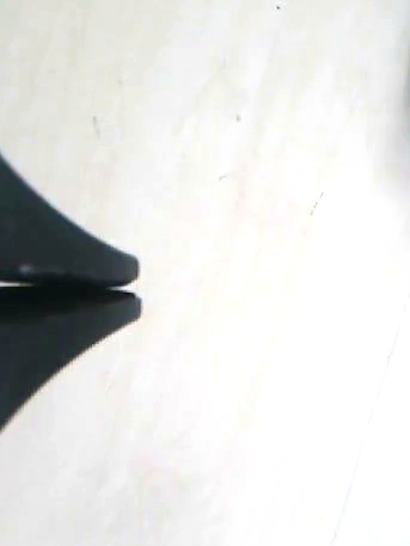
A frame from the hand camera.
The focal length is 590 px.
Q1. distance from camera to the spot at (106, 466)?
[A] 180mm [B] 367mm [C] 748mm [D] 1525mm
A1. [B]

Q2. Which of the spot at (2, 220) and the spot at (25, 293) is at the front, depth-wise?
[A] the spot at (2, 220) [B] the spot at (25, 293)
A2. [A]

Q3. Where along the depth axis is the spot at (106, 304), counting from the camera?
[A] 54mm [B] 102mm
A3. [B]

